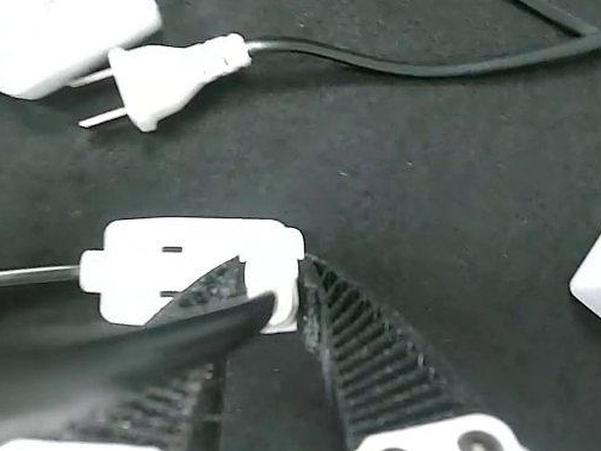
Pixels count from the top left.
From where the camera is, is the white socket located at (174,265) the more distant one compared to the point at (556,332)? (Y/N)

N

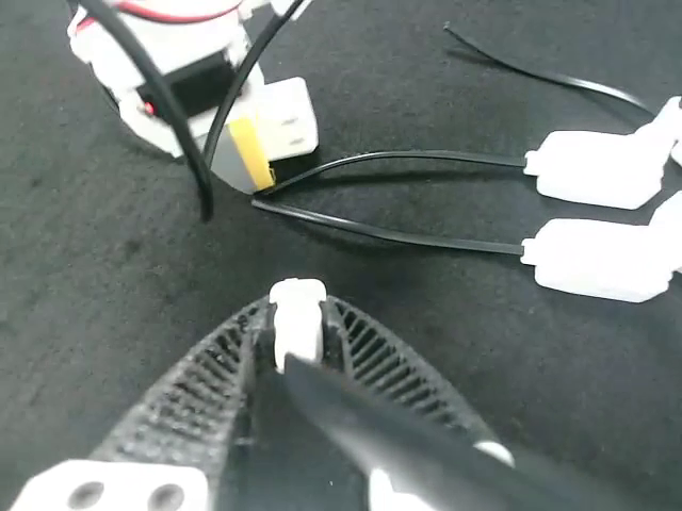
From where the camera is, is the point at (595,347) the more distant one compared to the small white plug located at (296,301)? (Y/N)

Y

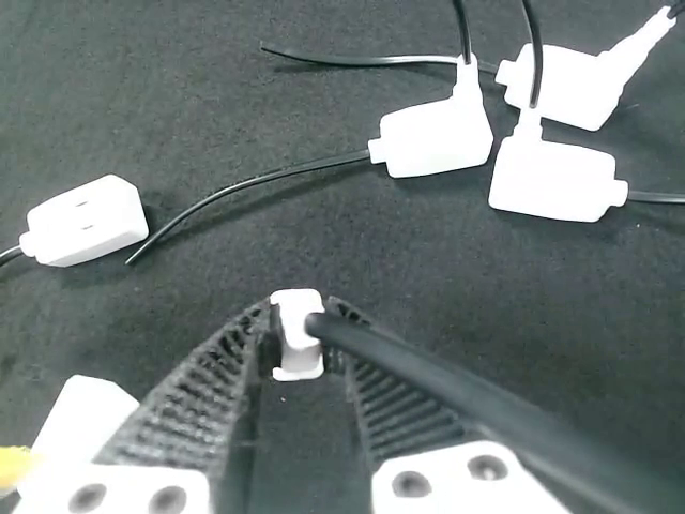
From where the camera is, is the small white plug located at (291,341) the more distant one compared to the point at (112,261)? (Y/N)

N

